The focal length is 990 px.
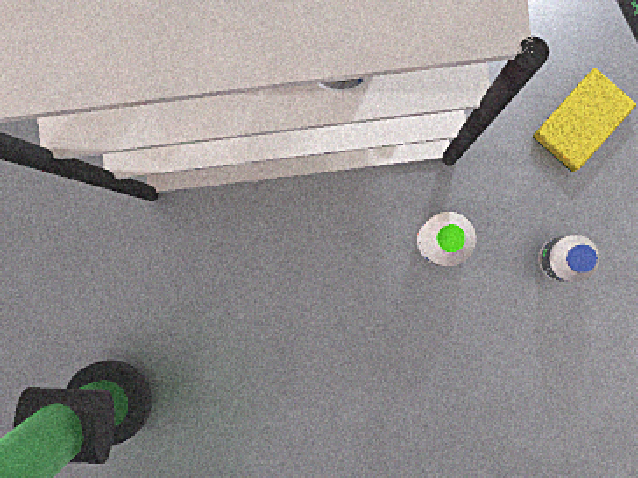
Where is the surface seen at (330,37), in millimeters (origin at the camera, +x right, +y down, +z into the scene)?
(7, -120, 594)

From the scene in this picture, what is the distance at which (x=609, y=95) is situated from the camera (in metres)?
1.135

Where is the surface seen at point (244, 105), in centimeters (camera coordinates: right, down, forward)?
(-5.9, -10.5, 79.0)

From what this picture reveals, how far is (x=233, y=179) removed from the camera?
117.6 centimetres

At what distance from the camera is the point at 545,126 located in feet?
3.734

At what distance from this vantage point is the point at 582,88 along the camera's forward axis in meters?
1.137

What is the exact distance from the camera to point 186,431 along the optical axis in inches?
46.74

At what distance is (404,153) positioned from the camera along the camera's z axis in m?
1.167

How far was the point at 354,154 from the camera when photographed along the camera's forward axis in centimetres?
117.0

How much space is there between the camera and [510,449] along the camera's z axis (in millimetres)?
1168

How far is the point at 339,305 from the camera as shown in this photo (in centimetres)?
118.2

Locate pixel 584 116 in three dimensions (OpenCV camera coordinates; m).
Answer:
(0.304, -0.140, 1.136)
